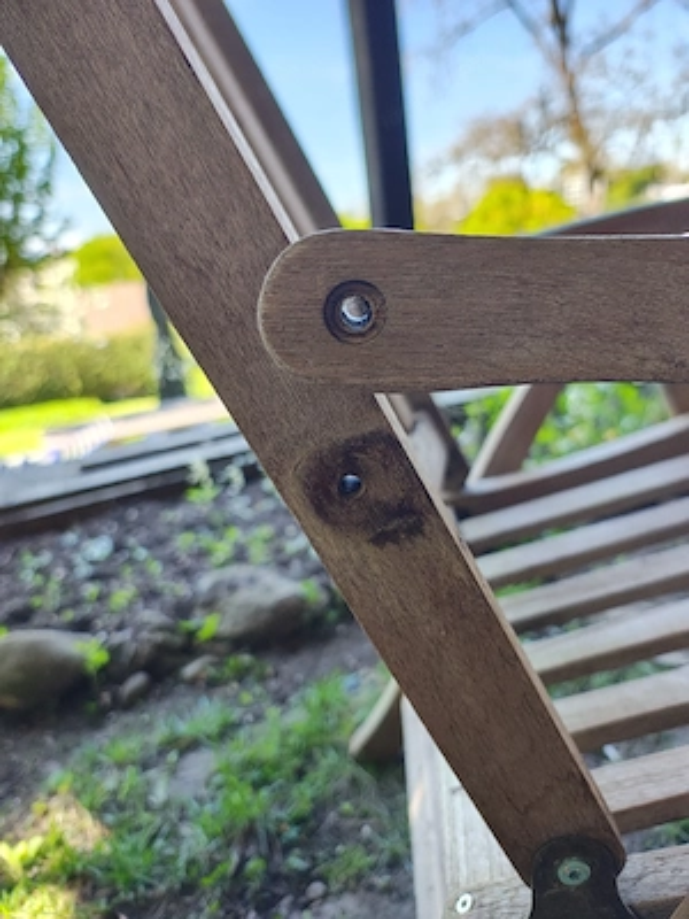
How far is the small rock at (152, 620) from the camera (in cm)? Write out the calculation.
Edges: (136, 618), (174, 626)
Real size ≈ 6.8 cm
Apparent size = √((174 - 136)² + (626 - 618)²) = 39 px
Focal length ≈ 660 px
Depth = focal length · real size / apparent size = 660 · 6.8 / 39 = 115.1 cm
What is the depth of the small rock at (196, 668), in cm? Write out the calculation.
Edges: (180, 678), (218, 658)
Real size ≈ 6.6 cm
Apparent size = √((218 - 180)² + (678 - 658)²) = 43 px
Depth = focal length · real size / apparent size = 660 · 6.6 / 43 = 101.3 cm
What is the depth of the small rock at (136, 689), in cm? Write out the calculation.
Edges: (116, 702), (149, 675)
Real size ≈ 6.3 cm
Apparent size = √((149 - 116)² + (702 - 675)²) = 43 px
Depth = focal length · real size / apparent size = 660 · 6.3 / 43 = 96.7 cm
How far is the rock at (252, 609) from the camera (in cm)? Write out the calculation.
Edges: (196, 604), (325, 604)
Real size ≈ 22.6 cm
Apparent size = 325 - 196 = 129 px
Depth = focal length · real size / apparent size = 660 · 22.6 / 129 = 115.6 cm
